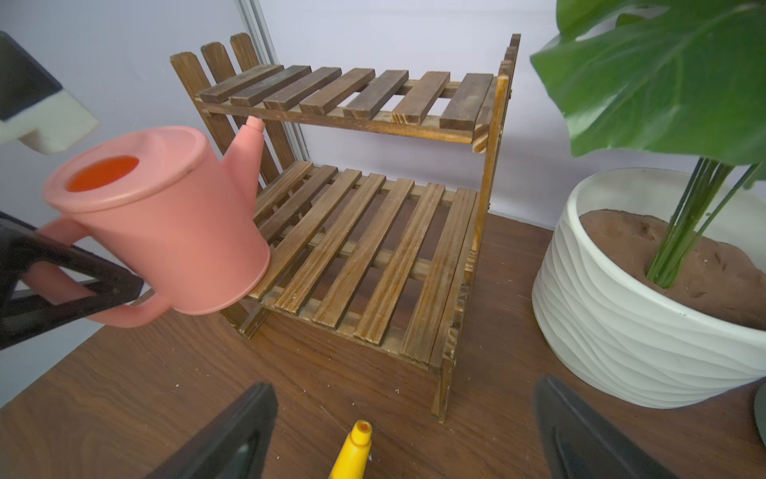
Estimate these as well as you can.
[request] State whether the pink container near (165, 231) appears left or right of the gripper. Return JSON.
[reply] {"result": "left"}
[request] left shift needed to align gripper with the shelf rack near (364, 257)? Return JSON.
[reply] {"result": true}
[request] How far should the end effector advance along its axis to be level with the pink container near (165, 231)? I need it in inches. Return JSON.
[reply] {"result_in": 4.4}
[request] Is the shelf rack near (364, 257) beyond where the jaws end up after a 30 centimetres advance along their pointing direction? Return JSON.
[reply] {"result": false}
